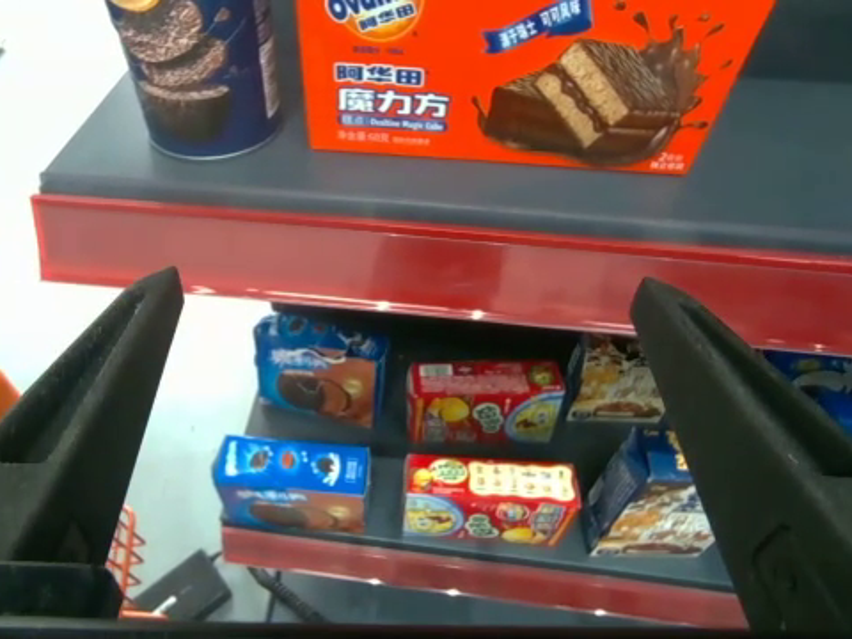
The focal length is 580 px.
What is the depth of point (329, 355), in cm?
59.7
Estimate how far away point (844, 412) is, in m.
0.513
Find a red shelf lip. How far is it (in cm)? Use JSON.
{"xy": [799, 300], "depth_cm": 23.0}
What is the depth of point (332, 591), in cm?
90.7
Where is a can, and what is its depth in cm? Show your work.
Position in the image: (196, 43)
Edges: (135, 82), (276, 69)
Apparent size = sqrt((276 - 135)**2 + (82 - 69)**2) = 142 px
Physical size ~ 6.1 cm
Depth = focal length * physical size / apparent size = 580 * 6.1 / 142 = 24.9 cm
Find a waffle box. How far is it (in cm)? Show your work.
Position in the image: (563, 82)
Edges: (304, 86), (730, 86)
Apparent size = 730 - 304 = 426 px
Physical size ~ 16.8 cm
Depth = focal length * physical size / apparent size = 580 * 16.8 / 426 = 22.9 cm
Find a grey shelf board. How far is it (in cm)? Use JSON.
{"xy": [808, 183], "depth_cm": 25.1}
